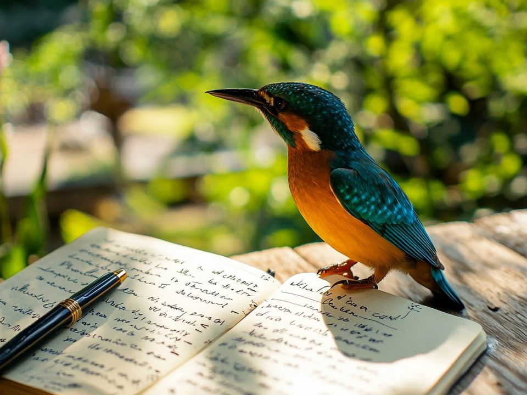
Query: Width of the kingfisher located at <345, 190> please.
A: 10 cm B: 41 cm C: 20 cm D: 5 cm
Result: D
